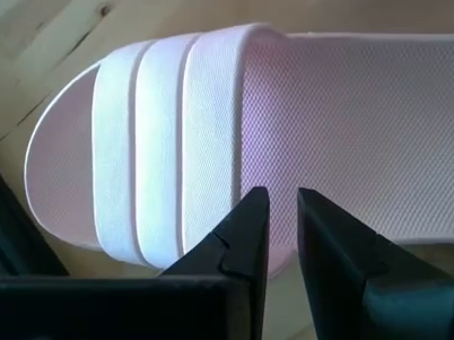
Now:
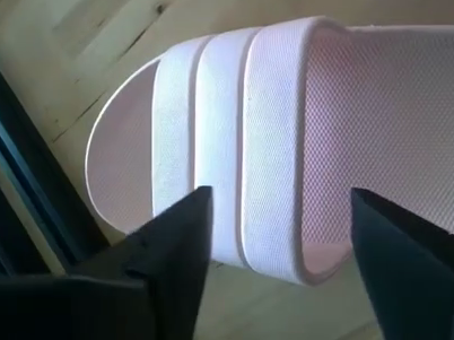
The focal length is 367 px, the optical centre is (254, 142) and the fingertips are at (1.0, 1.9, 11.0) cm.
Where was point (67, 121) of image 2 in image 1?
[6, 126]
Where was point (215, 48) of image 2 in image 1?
[154, 54]
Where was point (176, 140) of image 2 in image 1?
[117, 146]
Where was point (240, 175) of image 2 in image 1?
[180, 181]
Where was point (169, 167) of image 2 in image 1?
[111, 174]
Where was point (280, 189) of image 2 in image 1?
[219, 194]
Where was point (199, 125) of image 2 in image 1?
[139, 132]
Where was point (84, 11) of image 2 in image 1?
[22, 12]
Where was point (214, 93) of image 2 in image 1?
[153, 99]
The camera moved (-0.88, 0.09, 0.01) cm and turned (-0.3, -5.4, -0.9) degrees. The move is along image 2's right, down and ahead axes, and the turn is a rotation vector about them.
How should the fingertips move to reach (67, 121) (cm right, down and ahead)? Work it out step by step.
Same point in image 1: (6, 126)
Lens distortion: small, but the point shifts too little to triangulate reliably
Depth ≈ 22.3 cm
Right of the camera = (x − centre x) × depth / focal length = (67 − 254) × 22.3 / 367 = -11.4 cm
Down from the camera = (y − centre y) × depth / focal length = (121 − 142) × 22.3 / 367 = -1.3 cm
Offset = (right, down, depth) − fingertips = (-11.4, -1.3, 22.3) − (1.0, 1.9, 11.0) = (-12.4, -3.2, 11.3) cm
Between the fingers? no
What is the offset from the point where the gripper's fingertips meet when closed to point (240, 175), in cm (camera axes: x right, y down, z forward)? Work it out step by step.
Same point in image 1: (180, 181)
Lens distortion: small
Corrected for the turn = (180, 181) rotated by (0.3, 5.4, 0.9) degrees = (215, 178)
Disparity in x = 215 − 240 = -25 px
Pixels from centre = 215 − 254 = -39 px
Depth = (focal length × move right − pixels from centre × move ahead) / disparity = (367 × (-0.88) − (-39) × 0.01) / (-25) = (-322.96 − (-0.39)) / (-25) = -322.57 / (-25) = 12.9 cm
Right of the camera = (x − centre x) × depth / focal length = (240 − 254) × 12.9 / 367 = -0.5 cm
Down from the camera = (y − centre y) × depth / focal length = (175 − 142) × 12.9 / 367 = 1.2 cm
Offset = (right, down, depth) − fingertips = (-0.5, 1.2, 12.9) − (1.0, 1.9, 11.0) = (-1.5, -0.7, 1.9) cm
Between the fingers? no
